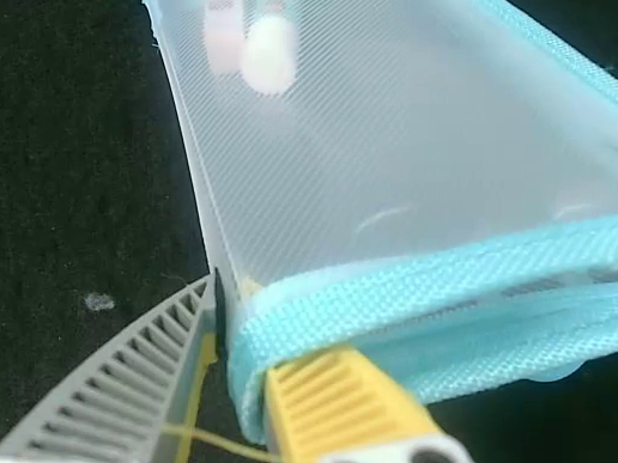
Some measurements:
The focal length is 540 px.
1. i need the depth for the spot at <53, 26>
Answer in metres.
0.315 m
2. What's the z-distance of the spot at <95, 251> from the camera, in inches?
10.8 in
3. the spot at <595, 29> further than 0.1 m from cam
yes
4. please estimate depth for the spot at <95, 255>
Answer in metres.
0.273 m
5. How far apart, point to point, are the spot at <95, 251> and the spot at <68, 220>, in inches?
0.9 in
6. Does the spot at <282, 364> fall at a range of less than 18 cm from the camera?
yes
